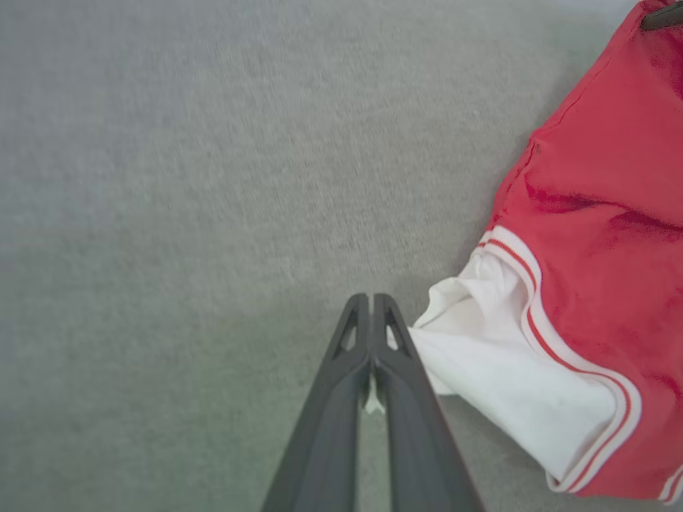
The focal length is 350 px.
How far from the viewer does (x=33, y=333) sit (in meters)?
0.14

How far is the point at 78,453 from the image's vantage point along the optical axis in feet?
0.42

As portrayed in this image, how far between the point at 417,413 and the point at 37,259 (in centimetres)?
16.2

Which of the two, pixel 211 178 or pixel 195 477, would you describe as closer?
pixel 195 477

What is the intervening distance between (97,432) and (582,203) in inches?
10.01

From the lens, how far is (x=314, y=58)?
8.32 inches

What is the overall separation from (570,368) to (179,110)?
0.23 meters

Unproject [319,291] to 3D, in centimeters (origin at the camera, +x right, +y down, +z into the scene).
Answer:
(-0.9, 1.6, 15.9)

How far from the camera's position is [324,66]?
210mm

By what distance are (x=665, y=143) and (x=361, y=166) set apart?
0.22m

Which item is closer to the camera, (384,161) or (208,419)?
(208,419)

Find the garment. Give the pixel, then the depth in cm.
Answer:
[642,248], 19.0 cm

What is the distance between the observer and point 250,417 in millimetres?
141

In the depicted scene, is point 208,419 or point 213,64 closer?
point 208,419

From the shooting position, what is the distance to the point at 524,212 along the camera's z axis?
0.603 ft

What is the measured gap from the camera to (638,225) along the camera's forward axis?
0.643 ft

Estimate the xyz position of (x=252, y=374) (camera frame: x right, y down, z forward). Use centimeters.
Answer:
(-3.5, 4.7, 14.5)

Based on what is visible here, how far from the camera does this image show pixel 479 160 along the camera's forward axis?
20.2cm
